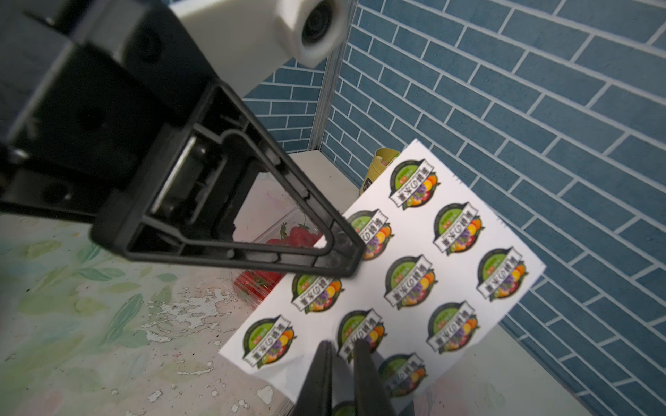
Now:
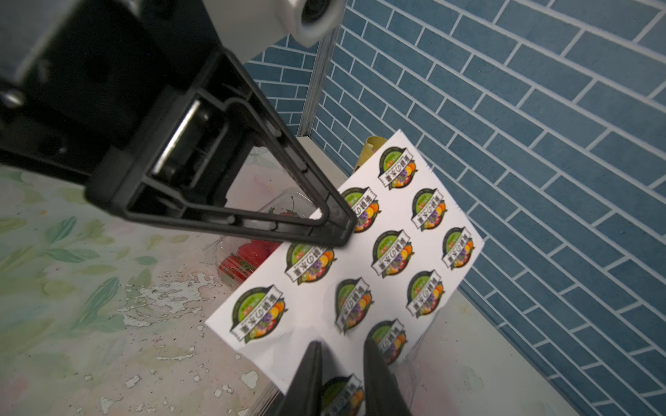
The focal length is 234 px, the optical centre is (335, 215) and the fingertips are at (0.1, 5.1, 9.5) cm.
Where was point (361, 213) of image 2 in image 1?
[370, 238]
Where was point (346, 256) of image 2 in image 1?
[354, 286]
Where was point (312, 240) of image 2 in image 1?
[316, 271]
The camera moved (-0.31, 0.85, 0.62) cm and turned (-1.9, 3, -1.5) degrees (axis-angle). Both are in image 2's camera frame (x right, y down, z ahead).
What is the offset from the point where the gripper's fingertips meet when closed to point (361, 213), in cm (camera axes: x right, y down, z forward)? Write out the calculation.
Match in image 1: (370, 238)
Lens distortion: small, but non-square pixels can throw off triangulation
Estimated depth ≈ 11.4 cm
Right of the camera = (x − centre x) × depth / focal length = (361 − 335) × 11.4 / 234 = 1.3 cm
Down from the camera = (y − centre y) × depth / focal length = (213 − 215) × 11.4 / 234 = -0.1 cm
From the fingertips = (right, down, depth) − fingertips = (1.3, -0.1, 11.4) − (0.1, 5.1, 9.5) = (1.2, -5.2, 1.9) cm
Between the fingers? no
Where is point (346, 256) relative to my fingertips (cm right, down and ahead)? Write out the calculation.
Match in image 1: (354, 286)
Lens distortion: small, but non-square pixels can throw off triangulation
Estimated depth ≈ 10.9 cm
Right of the camera = (x − centre x) × depth / focal length = (346 − 335) × 10.9 / 234 = 0.5 cm
Down from the camera = (y − centre y) × depth / focal length = (256 − 215) × 10.9 / 234 = 1.9 cm
From the fingertips = (right, down, depth) − fingertips = (0.5, 1.9, 10.9) − (0.1, 5.1, 9.5) = (0.4, -3.2, 1.4) cm
Between the fingers? no
